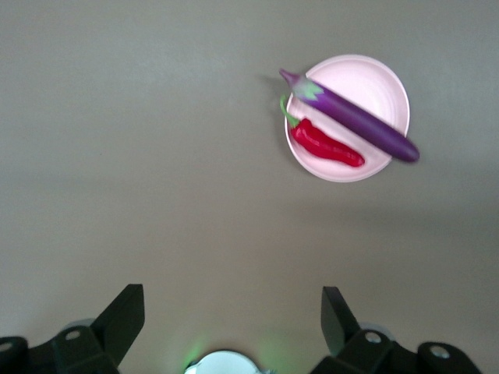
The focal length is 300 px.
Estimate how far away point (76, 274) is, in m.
0.645
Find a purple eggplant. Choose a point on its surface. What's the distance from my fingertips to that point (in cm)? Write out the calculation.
Where the fingertips would meet: at (232, 304), depth ~ 16.4 cm
Purple eggplant: at (382, 135), depth ~ 45.5 cm
Forward = object depth - fingertip depth = 45.5 - 16.4 = 29.1 cm
Right of the fingertips ~ 20.8 cm
Down from the fingertips ~ -14.5 cm
Total distance = sqrt(forward**2 + right**2 + down**2) = sqrt(29.1**2 + 20.8**2 + (-14.5)**2) = 38.6 cm
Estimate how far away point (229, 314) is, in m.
0.638
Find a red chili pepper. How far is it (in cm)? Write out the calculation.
Position in the image: (307, 135)
Edge pixels: (284, 114), (350, 165)
Apparent size = sqrt((350 - 284)**2 + (165 - 114)**2) = 83 px
Actual size ~ 14.1 cm
Distance from the camera = focal length * actual size / apparent size = 300 * 14.1 / 83 = 51.0 cm
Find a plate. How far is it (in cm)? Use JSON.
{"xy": [362, 79], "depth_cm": 48.0}
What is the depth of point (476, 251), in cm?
55.3
